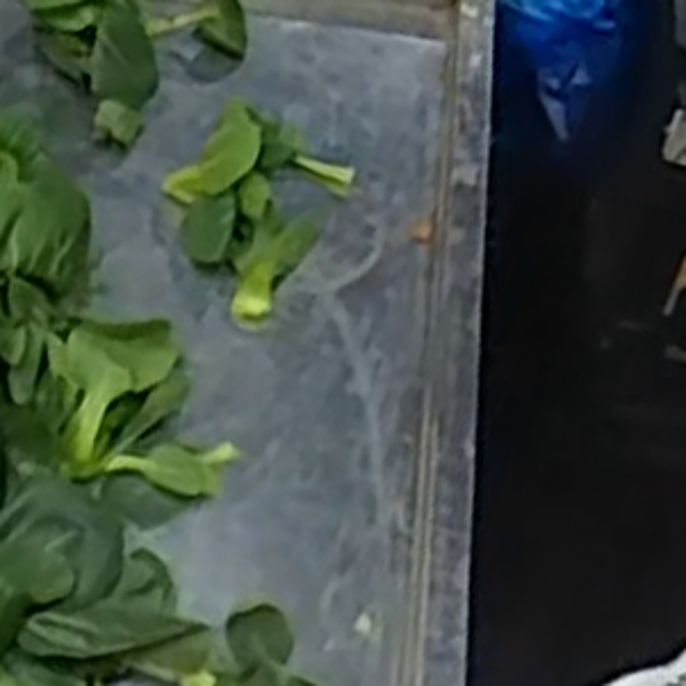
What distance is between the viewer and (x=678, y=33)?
0.84m

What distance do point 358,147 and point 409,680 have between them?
289 millimetres

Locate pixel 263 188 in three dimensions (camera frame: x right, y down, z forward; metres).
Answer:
(-0.037, -0.073, 0.744)

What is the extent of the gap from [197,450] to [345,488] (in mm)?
65

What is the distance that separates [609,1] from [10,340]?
0.41 metres

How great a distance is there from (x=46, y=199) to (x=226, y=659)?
218 millimetres

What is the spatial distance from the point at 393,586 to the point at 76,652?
13.5 cm

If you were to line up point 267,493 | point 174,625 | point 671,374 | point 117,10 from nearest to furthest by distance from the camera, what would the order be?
point 174,625
point 267,493
point 117,10
point 671,374

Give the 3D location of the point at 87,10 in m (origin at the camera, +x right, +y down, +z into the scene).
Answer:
(-0.126, -0.165, 0.774)

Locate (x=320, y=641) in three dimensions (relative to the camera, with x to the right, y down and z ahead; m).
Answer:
(-0.010, 0.116, 0.632)

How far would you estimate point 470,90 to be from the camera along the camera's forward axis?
80.9cm

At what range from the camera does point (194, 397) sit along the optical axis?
2.296ft

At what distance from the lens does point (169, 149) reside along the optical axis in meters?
0.79

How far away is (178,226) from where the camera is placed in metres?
0.75

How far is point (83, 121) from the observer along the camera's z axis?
784 mm

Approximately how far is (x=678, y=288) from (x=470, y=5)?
194 millimetres

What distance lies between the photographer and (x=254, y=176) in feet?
2.43

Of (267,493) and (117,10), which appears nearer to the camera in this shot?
(267,493)

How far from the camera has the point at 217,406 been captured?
0.70 m

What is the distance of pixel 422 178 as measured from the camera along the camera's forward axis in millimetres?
799

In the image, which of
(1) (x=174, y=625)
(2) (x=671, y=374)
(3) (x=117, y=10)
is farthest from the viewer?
(2) (x=671, y=374)

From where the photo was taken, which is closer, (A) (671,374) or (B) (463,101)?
(B) (463,101)
